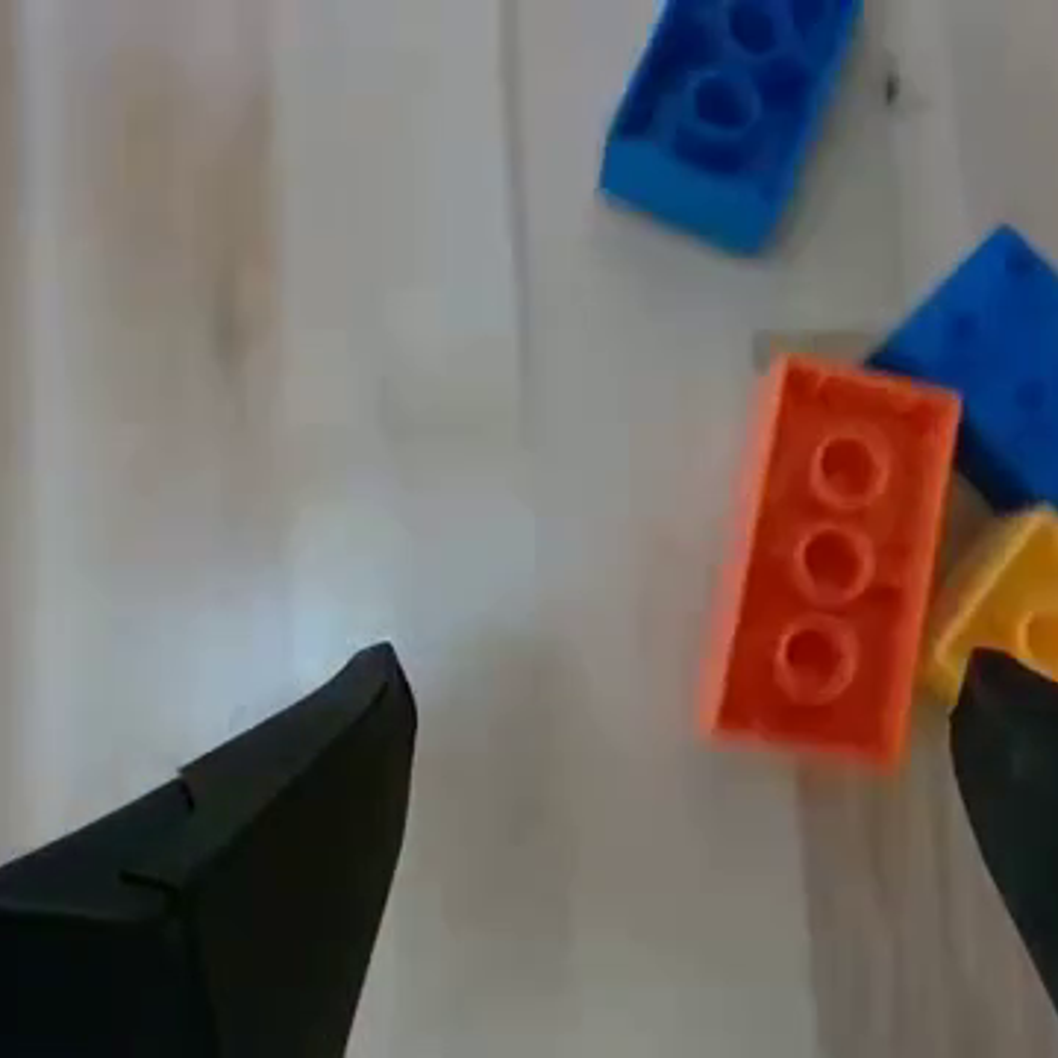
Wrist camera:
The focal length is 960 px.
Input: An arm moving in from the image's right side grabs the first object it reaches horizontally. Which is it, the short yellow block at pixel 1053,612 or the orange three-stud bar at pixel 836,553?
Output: the short yellow block
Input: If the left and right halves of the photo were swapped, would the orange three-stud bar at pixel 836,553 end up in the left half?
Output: yes
